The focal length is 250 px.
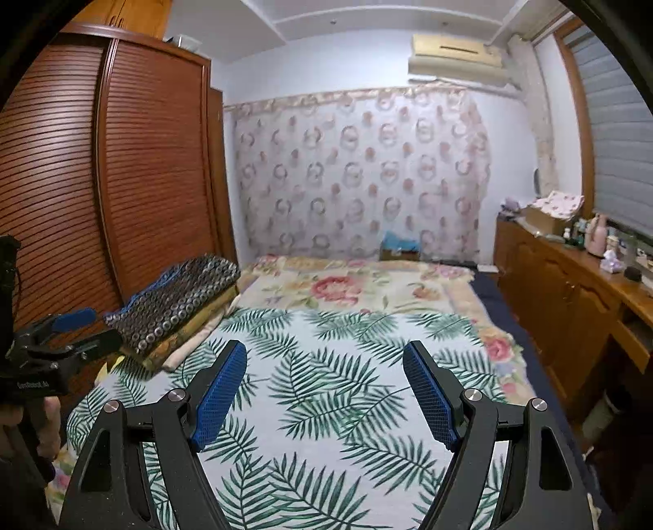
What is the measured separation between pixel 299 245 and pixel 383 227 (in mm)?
765

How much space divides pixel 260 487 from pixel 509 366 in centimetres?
75.5

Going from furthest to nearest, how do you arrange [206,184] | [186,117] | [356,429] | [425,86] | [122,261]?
[425,86] → [206,184] → [186,117] → [122,261] → [356,429]

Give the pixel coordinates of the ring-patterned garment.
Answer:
[179, 298]

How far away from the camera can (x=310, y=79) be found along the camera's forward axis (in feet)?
5.664

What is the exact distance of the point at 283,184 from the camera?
7.029 ft

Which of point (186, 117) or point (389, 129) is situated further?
point (389, 129)

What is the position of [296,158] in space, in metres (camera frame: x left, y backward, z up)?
(0.243, -2.032, 1.045)

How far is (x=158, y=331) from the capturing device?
40.1cm

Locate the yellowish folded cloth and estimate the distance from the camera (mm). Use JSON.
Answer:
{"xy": [191, 326], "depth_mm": 469}

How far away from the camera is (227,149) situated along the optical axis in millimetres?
2142

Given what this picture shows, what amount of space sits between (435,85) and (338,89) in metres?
0.822

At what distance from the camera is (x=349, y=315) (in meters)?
0.506

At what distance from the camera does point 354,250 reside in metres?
2.200

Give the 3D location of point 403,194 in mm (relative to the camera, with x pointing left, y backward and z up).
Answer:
(-636, -1930, 694)

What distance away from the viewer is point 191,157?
1.107m

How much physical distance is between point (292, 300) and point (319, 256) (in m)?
1.258

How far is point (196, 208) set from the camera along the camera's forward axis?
47.55 inches

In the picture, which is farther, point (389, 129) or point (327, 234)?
point (327, 234)
